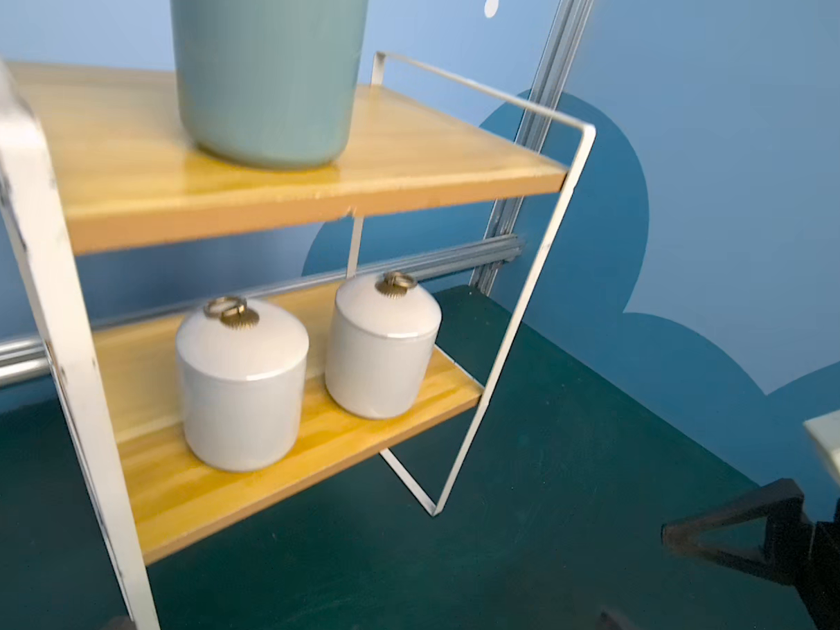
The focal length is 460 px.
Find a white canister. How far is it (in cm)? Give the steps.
Pixel: (242, 343)
Endpoints: (242, 298), (242, 471)
Size in the image = 471 - 298 = 173 px
True size ≈ 9.6 cm
Distance from the camera = focal length · true size / size in the image = 460 · 9.6 / 173 = 25.5 cm
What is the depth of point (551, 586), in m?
0.447
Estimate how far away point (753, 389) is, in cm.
64.6
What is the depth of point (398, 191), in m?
0.213
